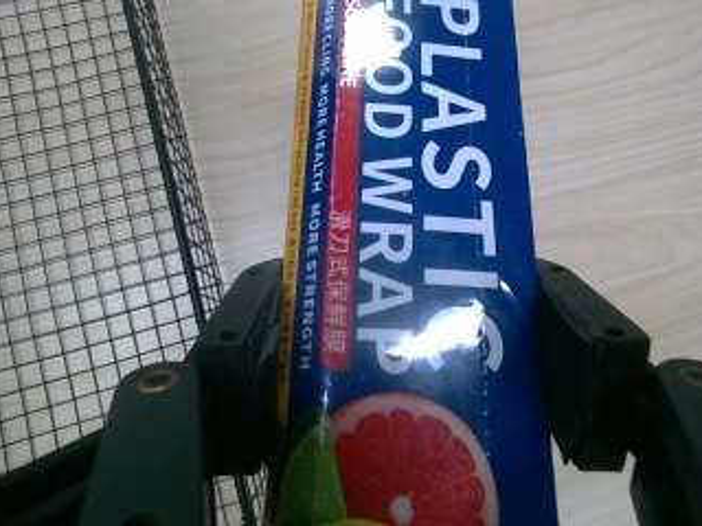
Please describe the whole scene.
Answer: A dark two-jawed gripper is around a blue box of plastic food wrap with a picture of cut citrus fruit on it. A dark wire mesh basket or rack is at the left. The surface underneath is pale with a wood-grain look.
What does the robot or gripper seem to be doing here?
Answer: It seems to be gripping a box of plastic food wrap to pick it up or put it down.
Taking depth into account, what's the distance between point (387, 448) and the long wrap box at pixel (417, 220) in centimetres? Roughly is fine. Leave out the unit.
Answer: 4
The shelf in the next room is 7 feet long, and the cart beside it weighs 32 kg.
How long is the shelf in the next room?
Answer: 7 feet
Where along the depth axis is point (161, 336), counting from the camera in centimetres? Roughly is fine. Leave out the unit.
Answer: 27
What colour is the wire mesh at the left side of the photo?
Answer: Black or very dark
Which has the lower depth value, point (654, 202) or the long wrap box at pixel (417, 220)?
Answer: long wrap box at pixel (417, 220)
